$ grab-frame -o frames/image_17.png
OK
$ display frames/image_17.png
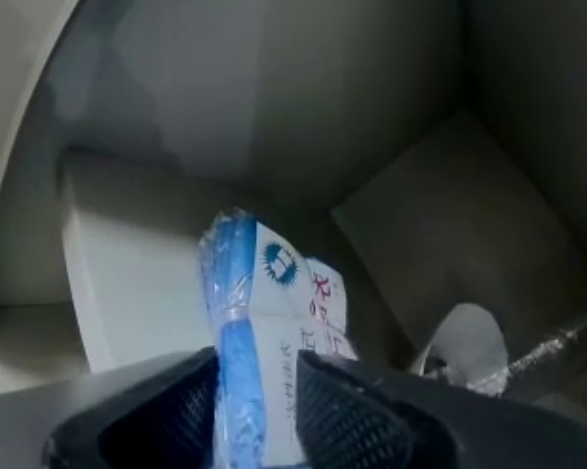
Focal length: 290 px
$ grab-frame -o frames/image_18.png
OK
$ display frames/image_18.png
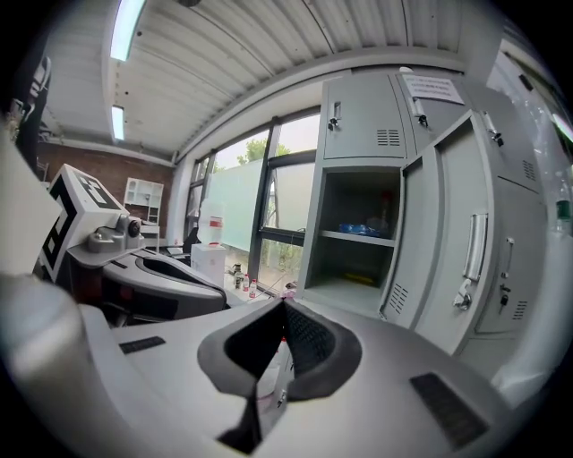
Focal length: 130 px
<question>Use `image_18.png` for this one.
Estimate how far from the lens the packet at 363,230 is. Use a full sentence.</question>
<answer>In camera coordinates, the packet at 363,230 has a depth of 420 mm.</answer>
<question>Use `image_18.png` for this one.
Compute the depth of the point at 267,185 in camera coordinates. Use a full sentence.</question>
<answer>The point at 267,185 has a depth from the camera of 1539 mm.</answer>
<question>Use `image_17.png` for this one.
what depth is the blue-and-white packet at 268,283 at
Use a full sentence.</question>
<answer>Relative to the camera, the blue-and-white packet at 268,283 sits at a depth of 126 mm.</answer>
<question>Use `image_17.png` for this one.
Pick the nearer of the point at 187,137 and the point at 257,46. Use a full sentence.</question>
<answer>Between the point at 187,137 and the point at 257,46, the one closer to the camera is the point at 257,46.</answer>
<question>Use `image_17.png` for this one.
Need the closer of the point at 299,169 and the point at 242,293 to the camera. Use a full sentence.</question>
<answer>The nearer to the camera, of the point at 299,169 and the point at 242,293, is the point at 242,293.</answer>
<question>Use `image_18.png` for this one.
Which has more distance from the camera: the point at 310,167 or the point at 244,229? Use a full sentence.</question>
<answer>Measured from the camera, the farther of the point at 244,229 and the point at 310,167 is the point at 244,229.</answer>
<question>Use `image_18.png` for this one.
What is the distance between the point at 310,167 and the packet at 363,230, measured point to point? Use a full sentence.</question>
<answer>The direct distance between the point at 310,167 and the packet at 363,230 works out to 1108 mm.</answer>
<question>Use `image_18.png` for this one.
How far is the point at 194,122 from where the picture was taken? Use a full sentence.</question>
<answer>The point at 194,122 lies at roughly 1848 mm from the camera.</answer>
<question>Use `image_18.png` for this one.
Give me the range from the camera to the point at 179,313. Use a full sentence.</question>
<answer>The camera sees the point at 179,313 at a depth of 75 mm.</answer>
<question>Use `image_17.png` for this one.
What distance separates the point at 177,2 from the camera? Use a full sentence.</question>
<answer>The camera's distance to the point at 177,2 comes out to 89 mm.</answer>
